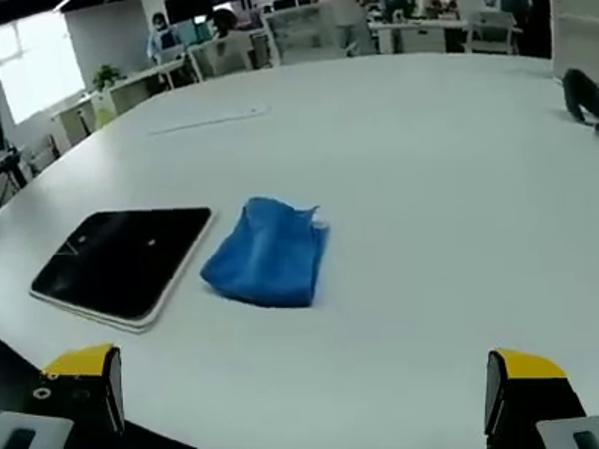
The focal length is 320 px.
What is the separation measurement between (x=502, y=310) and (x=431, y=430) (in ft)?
0.33

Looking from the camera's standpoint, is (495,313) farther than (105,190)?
No

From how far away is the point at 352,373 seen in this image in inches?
7.02

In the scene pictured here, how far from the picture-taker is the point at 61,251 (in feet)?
1.13

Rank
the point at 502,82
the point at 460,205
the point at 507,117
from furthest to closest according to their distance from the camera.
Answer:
the point at 502,82 > the point at 507,117 > the point at 460,205

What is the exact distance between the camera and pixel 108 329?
0.23m

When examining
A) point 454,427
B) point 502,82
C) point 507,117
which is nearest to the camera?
point 454,427

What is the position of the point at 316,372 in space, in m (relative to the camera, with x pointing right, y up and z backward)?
(0.011, -0.092, -0.184)

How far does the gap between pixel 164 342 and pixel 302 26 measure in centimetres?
204.7

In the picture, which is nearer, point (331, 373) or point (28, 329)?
point (331, 373)

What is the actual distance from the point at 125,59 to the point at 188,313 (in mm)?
5997

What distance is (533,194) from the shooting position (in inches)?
10.70

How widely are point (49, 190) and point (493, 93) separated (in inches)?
40.11

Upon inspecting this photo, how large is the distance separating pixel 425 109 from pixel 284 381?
1.627ft

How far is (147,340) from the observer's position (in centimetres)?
22.1

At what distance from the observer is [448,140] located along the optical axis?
39.8 cm

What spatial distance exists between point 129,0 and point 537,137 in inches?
265.95

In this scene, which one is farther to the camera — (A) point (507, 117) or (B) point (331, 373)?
(A) point (507, 117)

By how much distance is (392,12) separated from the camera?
8.409ft

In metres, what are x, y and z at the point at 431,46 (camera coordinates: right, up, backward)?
(1.194, 1.567, -2.349)

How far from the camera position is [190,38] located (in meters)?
3.22

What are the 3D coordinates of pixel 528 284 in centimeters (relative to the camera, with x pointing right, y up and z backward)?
(17.4, -4.7, -19.5)

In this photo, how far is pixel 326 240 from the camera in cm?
28.0
